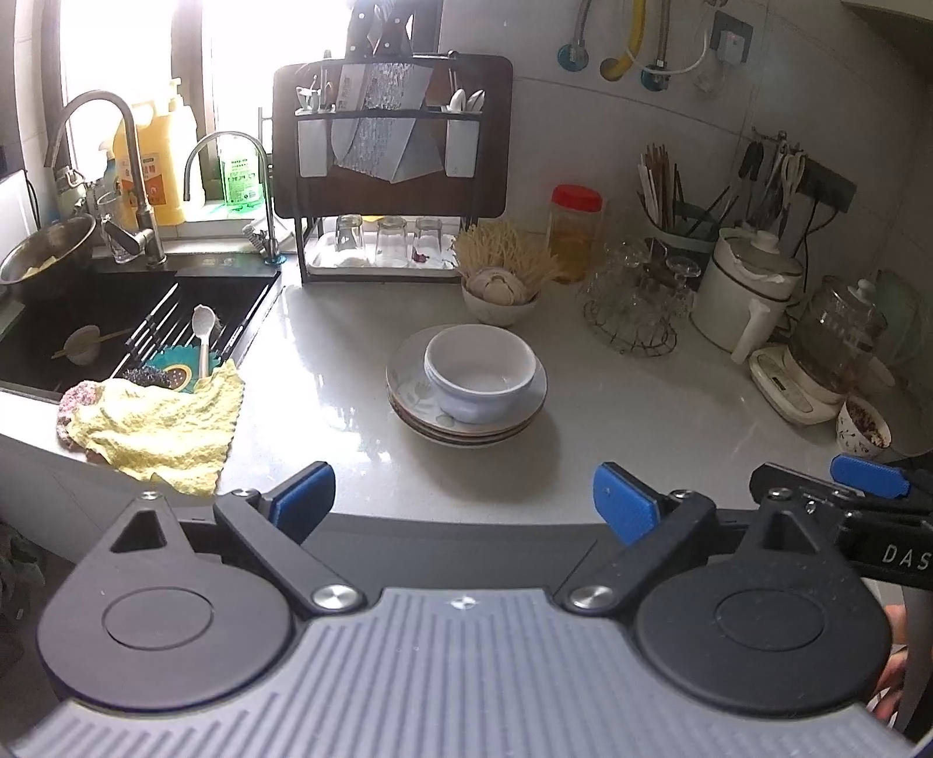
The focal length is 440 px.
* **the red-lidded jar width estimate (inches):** 3.5
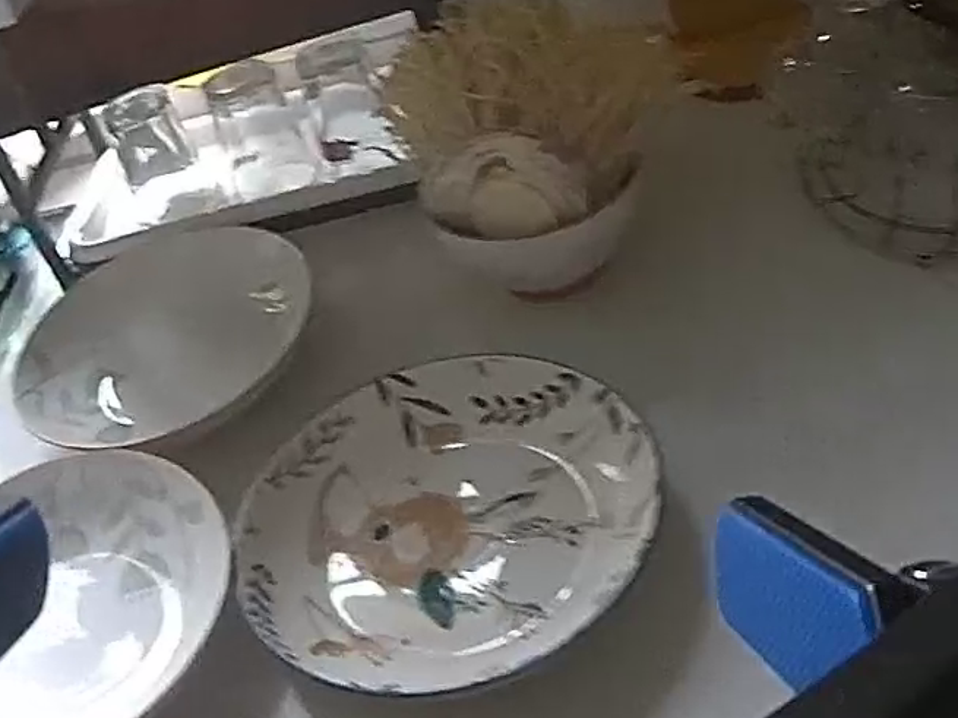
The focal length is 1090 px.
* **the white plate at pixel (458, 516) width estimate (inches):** 7.1
